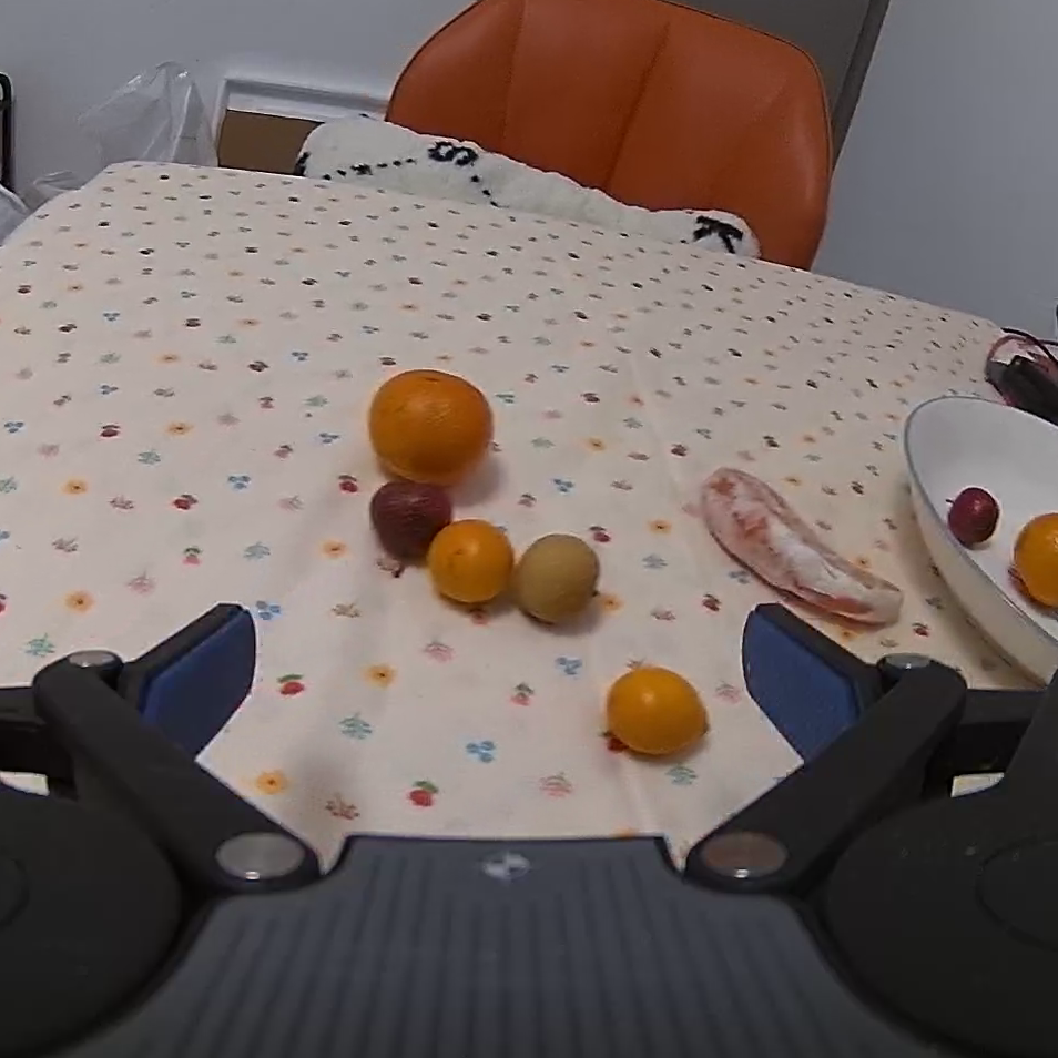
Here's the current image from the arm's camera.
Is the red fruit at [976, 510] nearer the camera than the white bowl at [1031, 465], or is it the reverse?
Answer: The red fruit is the nearer one.
